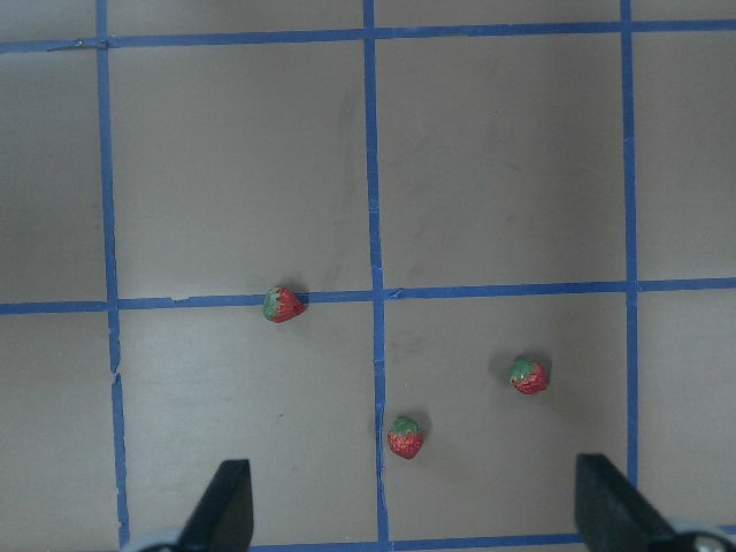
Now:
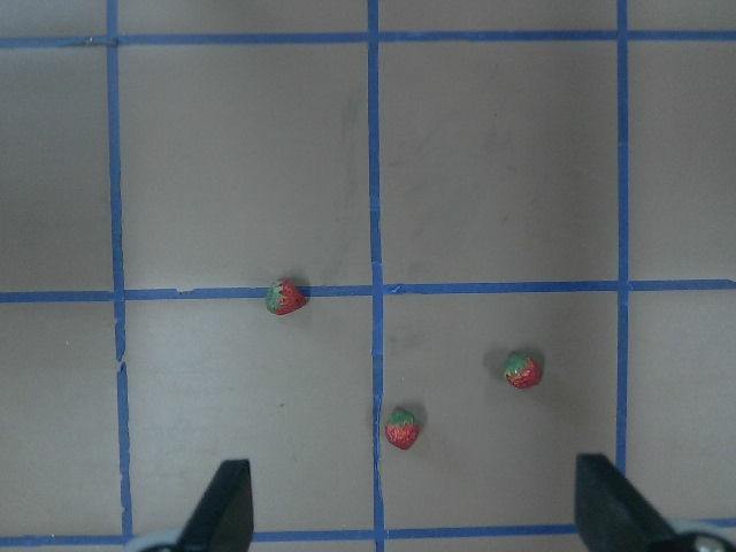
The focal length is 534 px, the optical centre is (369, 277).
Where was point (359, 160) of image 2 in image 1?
[356, 161]
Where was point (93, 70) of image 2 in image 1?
[82, 74]
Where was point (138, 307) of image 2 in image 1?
[132, 317]
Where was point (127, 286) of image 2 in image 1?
[120, 296]
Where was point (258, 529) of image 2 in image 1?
[257, 542]
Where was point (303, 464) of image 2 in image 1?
[304, 475]
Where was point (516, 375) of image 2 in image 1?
[523, 380]
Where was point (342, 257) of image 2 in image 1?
[340, 261]
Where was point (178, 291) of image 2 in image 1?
[173, 300]
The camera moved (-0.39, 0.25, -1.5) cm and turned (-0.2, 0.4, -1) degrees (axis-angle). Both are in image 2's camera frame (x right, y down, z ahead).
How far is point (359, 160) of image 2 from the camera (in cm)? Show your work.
In image 1: (356, 161)
Lens distortion: small
Without the rotation = (356, 161) rotated by (0.2, -0.4, 1) degrees = (354, 159)
Parallax in x = 354 - 359 = -5 px, too small to triangulate
Estimated depth ≈ 50.0 cm
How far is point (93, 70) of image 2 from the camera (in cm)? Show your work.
In image 1: (82, 74)
Lens distortion: small
Without the rotation = (82, 74) rotated by (0.2, -0.4, 1) degrees = (80, 66)
Parallax in x = 80 - 93 = -13 px
Pixels from centre = 80 - 369 = -289 px
Depth = (focal length · move right - pixels from centre · move ahead) / parallax = (534 · (-0.39) - (-289) · (-1.5)) / (-13) = (-208.26 - 433.5) / (-13) = -641.76 / (-13) = 49.4 cm
